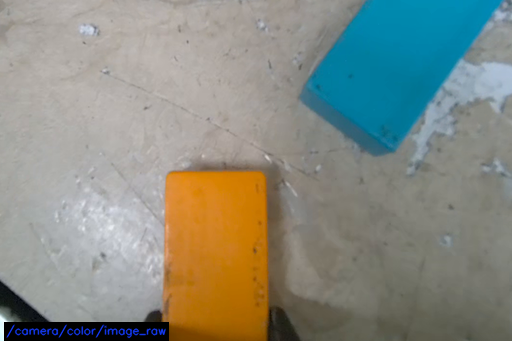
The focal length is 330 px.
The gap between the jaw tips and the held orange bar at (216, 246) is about 2.5 cm.
